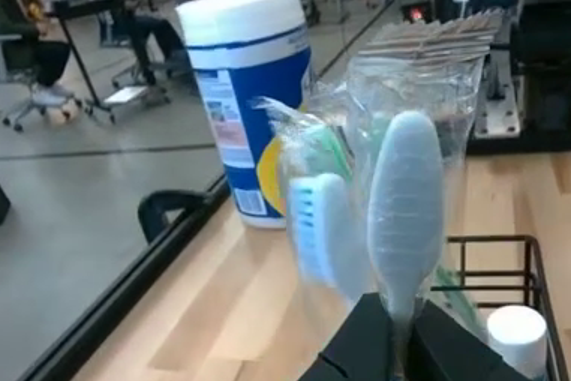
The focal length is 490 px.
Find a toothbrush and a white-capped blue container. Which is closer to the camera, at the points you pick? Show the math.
Toothbrush: at (403, 222), depth ≈ 9.6 cm
White-capped blue container: at (245, 24), depth ≈ 42.6 cm
Compare the depths: 9.6 < 42.6
Closer: toothbrush
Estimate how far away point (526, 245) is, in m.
0.427
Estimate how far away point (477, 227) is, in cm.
47.9
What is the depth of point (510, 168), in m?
0.578
